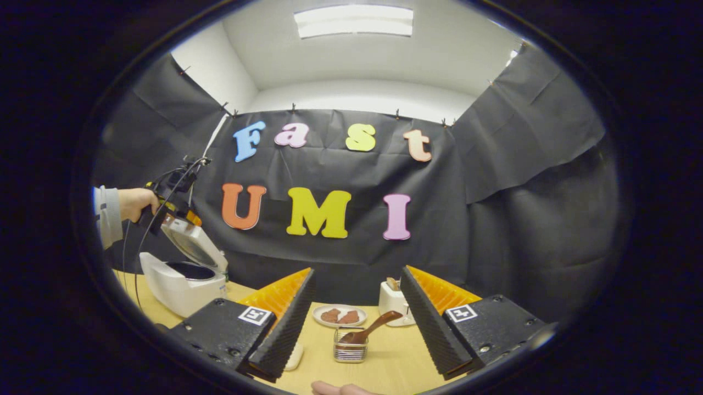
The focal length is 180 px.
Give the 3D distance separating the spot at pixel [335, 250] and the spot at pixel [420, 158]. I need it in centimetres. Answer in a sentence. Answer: The real-world distance between the spot at pixel [335, 250] and the spot at pixel [420, 158] is approximately 85.7 cm.
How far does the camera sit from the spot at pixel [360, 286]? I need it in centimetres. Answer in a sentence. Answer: Along the camera's viewing axis, the spot at pixel [360, 286] is 91.4 cm out.
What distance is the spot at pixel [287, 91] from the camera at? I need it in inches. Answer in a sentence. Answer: The z-distance from the camera to the spot at pixel [287, 91] is 71.6 in.
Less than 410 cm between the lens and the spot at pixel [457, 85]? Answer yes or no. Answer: Yes
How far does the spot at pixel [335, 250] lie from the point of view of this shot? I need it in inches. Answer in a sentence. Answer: In this image, the depth of the spot at pixel [335, 250] is roughly 38.8 in.
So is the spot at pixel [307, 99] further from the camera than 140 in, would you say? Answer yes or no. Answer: No
